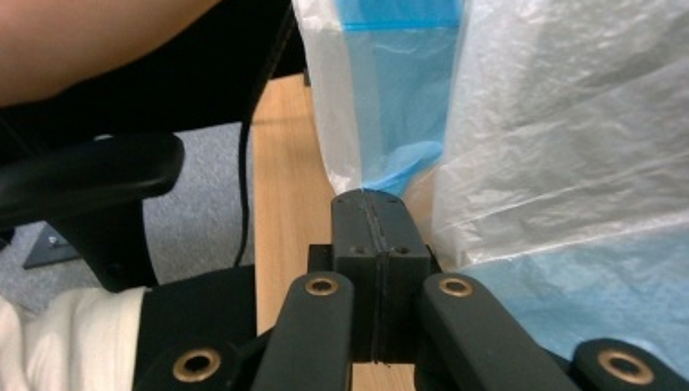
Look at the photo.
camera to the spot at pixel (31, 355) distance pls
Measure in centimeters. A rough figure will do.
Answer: approx. 29 cm
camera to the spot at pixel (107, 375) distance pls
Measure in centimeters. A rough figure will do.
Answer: approx. 28 cm
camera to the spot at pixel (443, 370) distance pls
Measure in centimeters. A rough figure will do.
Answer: approx. 7 cm
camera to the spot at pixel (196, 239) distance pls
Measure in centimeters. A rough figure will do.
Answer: approx. 122 cm
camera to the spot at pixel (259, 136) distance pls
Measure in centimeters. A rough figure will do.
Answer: approx. 41 cm
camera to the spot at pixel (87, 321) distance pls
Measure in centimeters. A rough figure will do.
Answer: approx. 32 cm
